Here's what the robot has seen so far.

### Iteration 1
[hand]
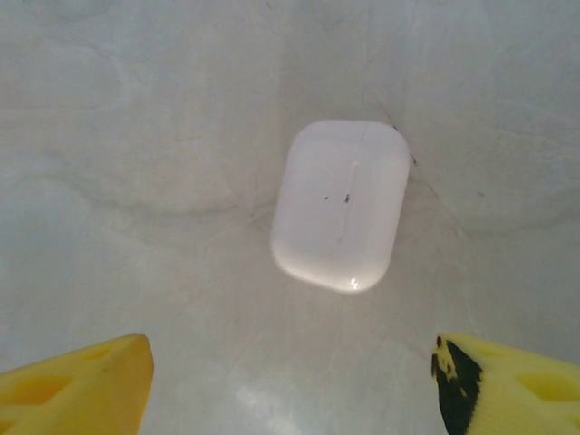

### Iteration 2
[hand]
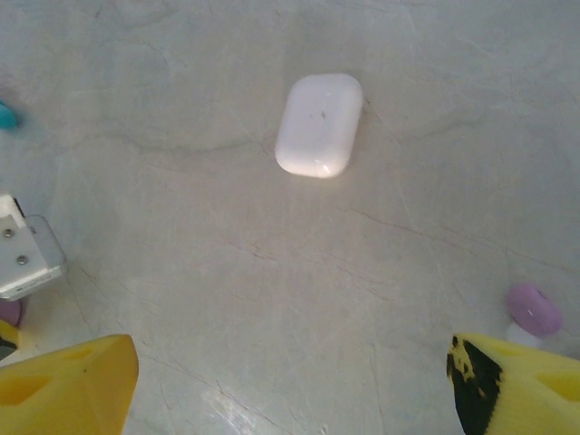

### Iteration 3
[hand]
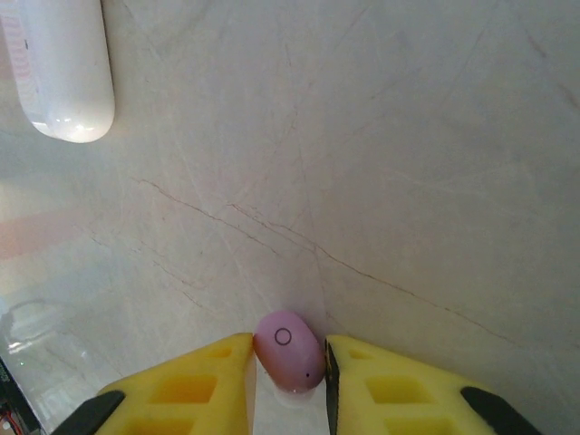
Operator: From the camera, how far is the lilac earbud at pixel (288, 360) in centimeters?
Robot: ~8.6 centimeters
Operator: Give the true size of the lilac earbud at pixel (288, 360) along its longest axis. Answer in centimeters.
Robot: ~2.1 centimeters
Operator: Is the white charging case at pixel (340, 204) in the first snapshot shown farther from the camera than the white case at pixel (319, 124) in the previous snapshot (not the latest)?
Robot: no
